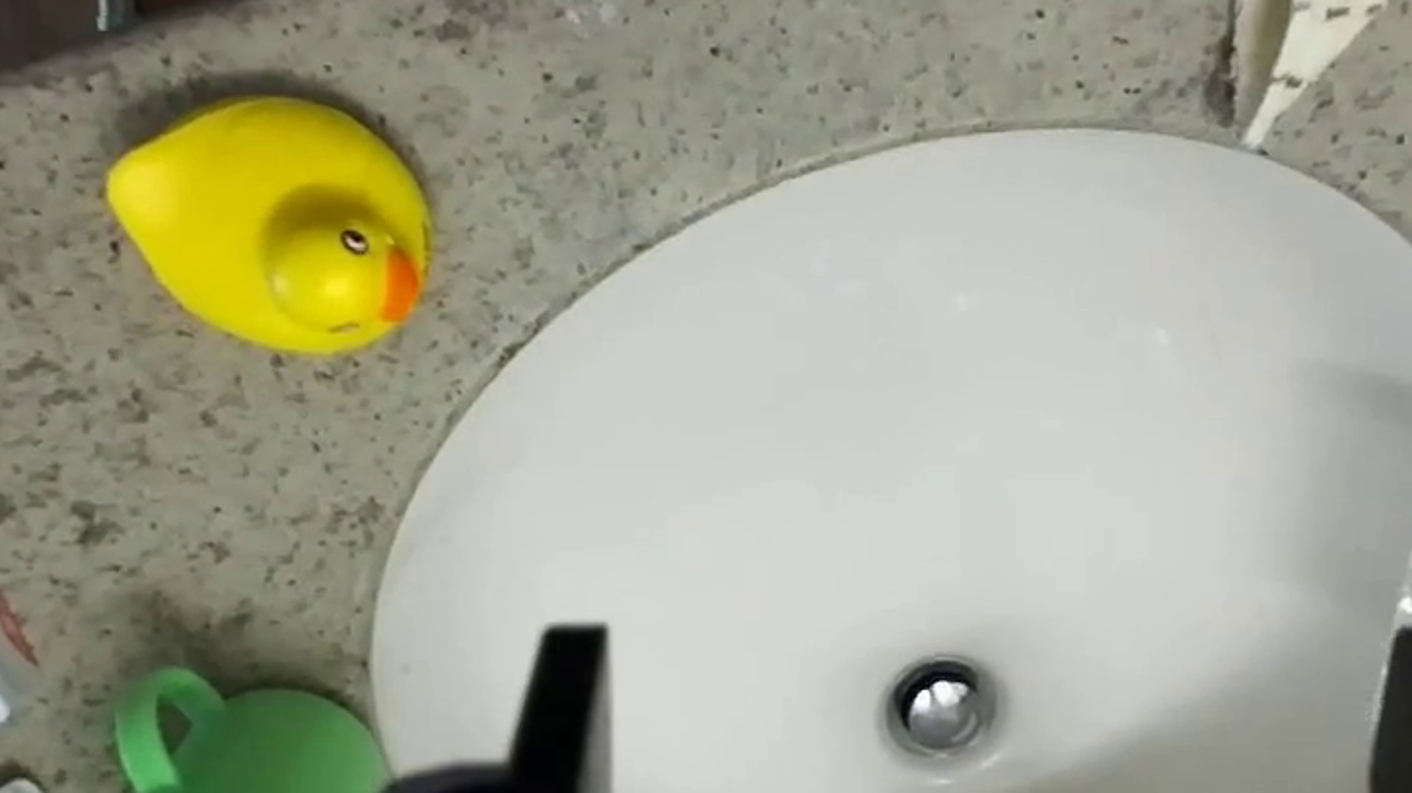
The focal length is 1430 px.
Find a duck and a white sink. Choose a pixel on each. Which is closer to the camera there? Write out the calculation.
Duck: pixel (275, 226), depth ≈ 40.0 cm
White sink: pixel (965, 379), depth ≈ 50.3 cm
Compare the depths: 40.0 < 50.3
Closer: duck
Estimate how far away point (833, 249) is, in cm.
46.9
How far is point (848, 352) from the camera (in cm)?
49.0
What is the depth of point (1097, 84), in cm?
45.1
